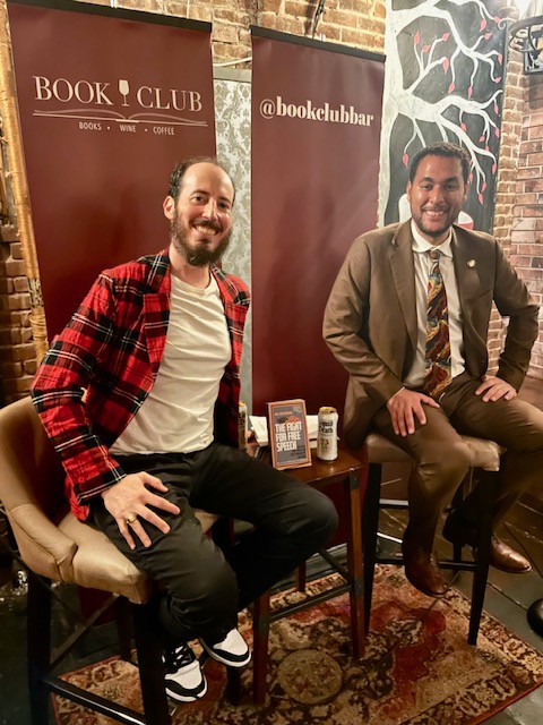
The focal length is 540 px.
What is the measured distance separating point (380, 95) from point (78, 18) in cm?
117

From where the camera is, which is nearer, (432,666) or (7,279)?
(432,666)

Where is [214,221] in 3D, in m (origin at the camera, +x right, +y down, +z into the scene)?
(-0.17, -0.43, 1.63)

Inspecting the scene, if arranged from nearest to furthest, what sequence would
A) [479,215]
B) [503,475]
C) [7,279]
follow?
[503,475] → [7,279] → [479,215]

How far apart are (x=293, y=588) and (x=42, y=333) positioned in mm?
1479

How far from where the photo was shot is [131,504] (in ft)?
4.37

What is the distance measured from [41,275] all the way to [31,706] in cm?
128

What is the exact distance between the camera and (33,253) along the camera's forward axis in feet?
5.80

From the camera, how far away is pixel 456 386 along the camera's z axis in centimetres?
201

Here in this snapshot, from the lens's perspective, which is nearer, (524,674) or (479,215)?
(524,674)

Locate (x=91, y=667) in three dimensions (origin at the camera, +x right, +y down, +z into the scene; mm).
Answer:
(-651, 1100, 1930)

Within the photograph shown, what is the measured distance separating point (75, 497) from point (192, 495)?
348 mm

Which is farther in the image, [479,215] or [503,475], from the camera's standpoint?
[479,215]

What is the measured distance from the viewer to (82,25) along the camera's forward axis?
1.57 m

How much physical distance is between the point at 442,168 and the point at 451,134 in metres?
1.28

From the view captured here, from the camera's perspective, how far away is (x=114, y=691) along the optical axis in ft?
5.96

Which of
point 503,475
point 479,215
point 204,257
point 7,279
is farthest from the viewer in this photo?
point 479,215

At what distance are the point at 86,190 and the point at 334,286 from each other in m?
0.91

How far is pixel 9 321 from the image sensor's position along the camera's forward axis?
7.81ft

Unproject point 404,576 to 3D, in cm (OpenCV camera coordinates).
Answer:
(60, 96, 241)

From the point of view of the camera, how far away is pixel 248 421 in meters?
2.05

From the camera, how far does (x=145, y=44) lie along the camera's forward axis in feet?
5.47

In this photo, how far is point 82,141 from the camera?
64.9 inches
